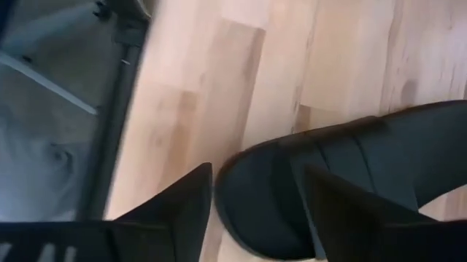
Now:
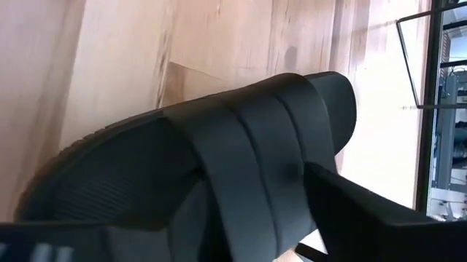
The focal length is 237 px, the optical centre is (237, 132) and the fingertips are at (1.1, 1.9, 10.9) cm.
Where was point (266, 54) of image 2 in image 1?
[380, 91]
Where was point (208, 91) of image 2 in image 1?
[327, 121]
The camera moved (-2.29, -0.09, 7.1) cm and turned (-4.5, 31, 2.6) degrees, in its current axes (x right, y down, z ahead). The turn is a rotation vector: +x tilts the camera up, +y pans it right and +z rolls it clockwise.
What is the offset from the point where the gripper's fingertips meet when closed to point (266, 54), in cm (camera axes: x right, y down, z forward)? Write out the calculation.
In image 1: (380, 91)
Lens distortion: small
With the camera's turn undone = (380, 91) rotated by (4.5, -31, -2.6) degrees = (236, 76)
Parallax in x = 236 - 266 = -30 px
Pixels from centre = 236 - 237 = -1 px
Depth = (focal length * move right - pixels from centre * move ahead) / parallax = (237 * (-2.29) - (-1) * 7.1) / (-30) = (-542.73 - (-7.1)) / (-30) = -535.63 / (-30) = 17.9 cm
Right of the camera = (x - centre x) * depth / focal length = (266 - 237) * 17.9 / 237 = 2.2 cm
Down from the camera = (y - centre y) * depth / focal length = (54 - 132) * 17.9 / 237 = -5.9 cm
From the fingertips = (right, down, depth) - fingertips = (2.2, -5.9, 17.9) - (1.1, 1.9, 10.9) = (1.1, -7.8, 7.0) cm
Between the fingers? no
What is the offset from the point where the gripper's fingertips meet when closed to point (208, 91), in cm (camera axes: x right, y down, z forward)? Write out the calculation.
In image 1: (327, 121)
Lens distortion: small
With the camera's turn undone = (327, 121) rotated by (4.5, -31, -2.6) degrees = (193, 102)
Parallax in x = 193 - 208 = -15 px
Pixels from centre = 193 - 237 = -44 px
Depth = (focal length * move right - pixels from centre * move ahead) / parallax = (237 * (-2.29) - (-44) * 7.1) / (-15) = (-542.73 - (-312.4)) / (-15) = -230.33 / (-15) = 15.4 cm
Right of the camera = (x - centre x) * depth / focal length = (208 - 237) * 15.4 / 237 = -1.9 cm
Down from the camera = (y - centre y) * depth / focal length = (91 - 132) * 15.4 / 237 = -2.7 cm
From the fingertips = (right, down, depth) - fingertips = (-1.9, -2.7, 15.4) - (1.1, 1.9, 10.9) = (-3.0, -4.6, 4.5) cm
Between the fingers? no
